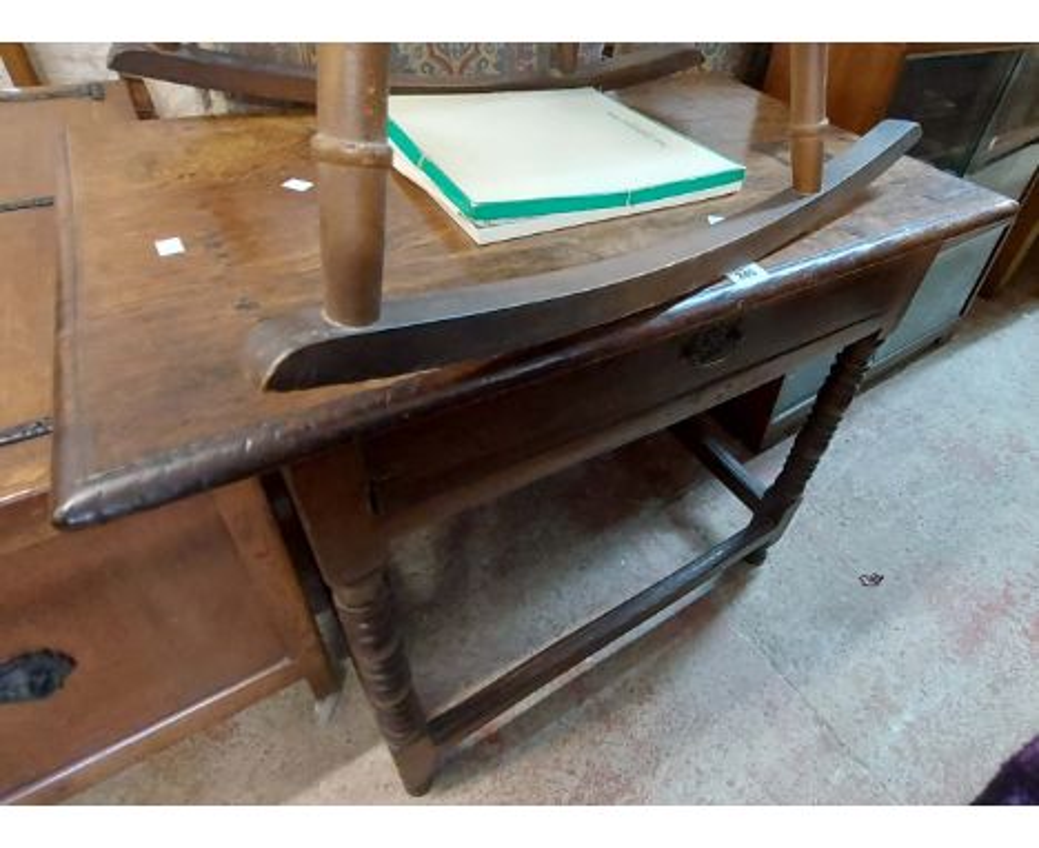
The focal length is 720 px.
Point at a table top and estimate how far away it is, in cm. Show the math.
Pixel: (267, 265)
Endpoints: (61, 345), (1013, 205)
Apparent size = √((1013 − 61)² + (345 − 205)²) = 962 px
True size ≈ 81.2 cm
Depth = focal length × true size ÷ apparent size = 720 × 81.2 ÷ 962 = 60.8 cm
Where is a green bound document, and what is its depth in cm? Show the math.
Pixel: (545, 160)
Endpoints: (394, 147), (740, 174)
Apparent size = √((740 − 394)² + (174 − 147)²) = 347 px
True size ≈ 34.4 cm
Depth = focal length × true size ÷ apparent size = 720 × 34.4 ÷ 347 = 71.4 cm
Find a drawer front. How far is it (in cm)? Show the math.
Pixel: (607, 389)
Endpoints: (371, 478), (891, 287)
Apparent size = √((891 − 371)² + (478 − 287)²) = 554 px
True size ≈ 51.4 cm
Depth = focal length × true size ÷ apparent size = 720 × 51.4 ÷ 554 = 66.8 cm
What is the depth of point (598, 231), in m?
0.68
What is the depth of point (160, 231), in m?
0.64
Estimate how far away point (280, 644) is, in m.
1.00
